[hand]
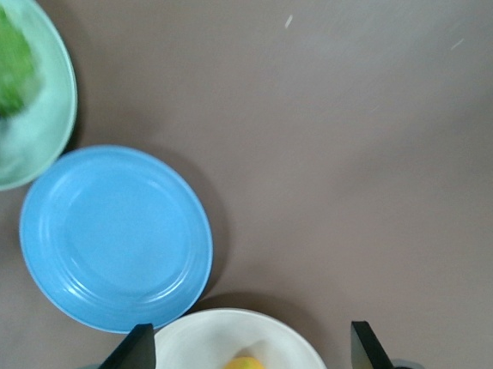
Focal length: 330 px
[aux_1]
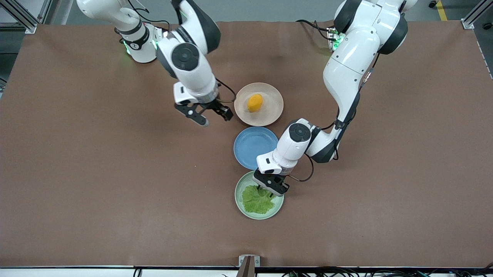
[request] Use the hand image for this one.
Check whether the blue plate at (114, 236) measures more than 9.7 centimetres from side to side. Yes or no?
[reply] yes
